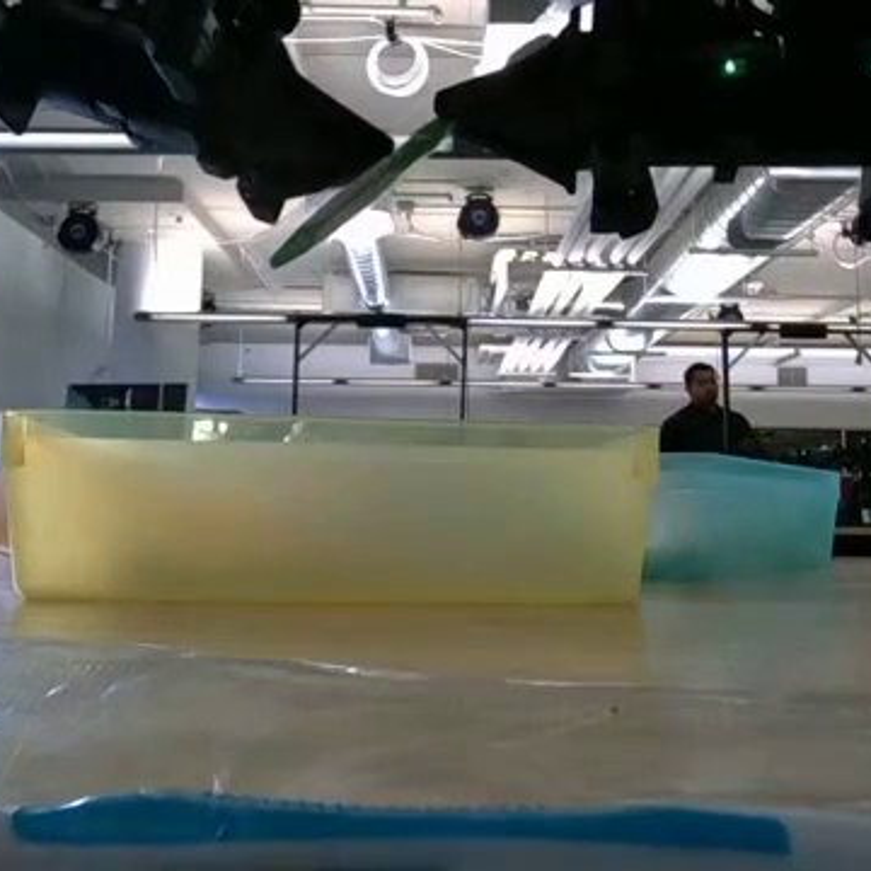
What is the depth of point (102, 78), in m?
0.397
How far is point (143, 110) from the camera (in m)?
0.402
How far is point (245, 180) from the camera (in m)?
0.453
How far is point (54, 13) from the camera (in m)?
0.397
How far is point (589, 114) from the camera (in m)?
0.358
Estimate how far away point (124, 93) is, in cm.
39.9
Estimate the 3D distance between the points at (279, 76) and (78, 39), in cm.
10.4
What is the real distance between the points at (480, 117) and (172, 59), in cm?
14.3
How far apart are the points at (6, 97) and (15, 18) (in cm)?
3.9
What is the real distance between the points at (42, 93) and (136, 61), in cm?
6.3
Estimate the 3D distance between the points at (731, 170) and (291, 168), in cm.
22.7
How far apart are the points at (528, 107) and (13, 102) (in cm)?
27.3
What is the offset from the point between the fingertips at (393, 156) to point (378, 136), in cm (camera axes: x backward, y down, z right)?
1.6, -0.4, -0.7
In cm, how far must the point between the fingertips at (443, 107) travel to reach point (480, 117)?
2.8
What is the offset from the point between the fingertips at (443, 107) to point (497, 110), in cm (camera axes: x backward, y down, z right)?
2.3, 1.1, 2.5
